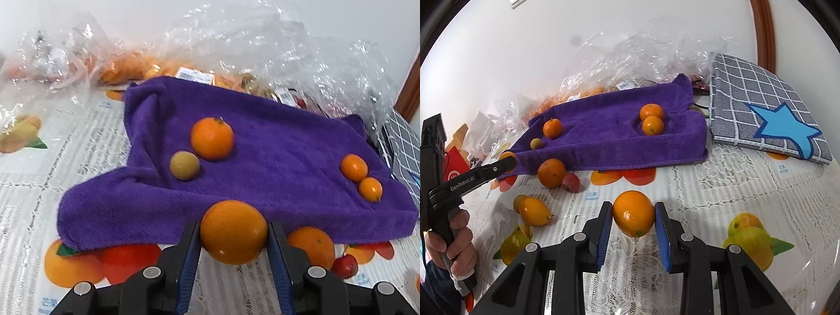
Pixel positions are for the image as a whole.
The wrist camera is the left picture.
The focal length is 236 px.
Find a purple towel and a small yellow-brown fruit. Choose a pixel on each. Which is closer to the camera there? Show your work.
Purple towel: pixel (268, 147), depth: about 29.2 cm
Small yellow-brown fruit: pixel (184, 165), depth: about 19.2 cm
Comparison: 19.2 < 29.2
Closer to the camera: small yellow-brown fruit
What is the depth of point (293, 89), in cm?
38.6
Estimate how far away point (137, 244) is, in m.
0.145
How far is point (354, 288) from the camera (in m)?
0.072
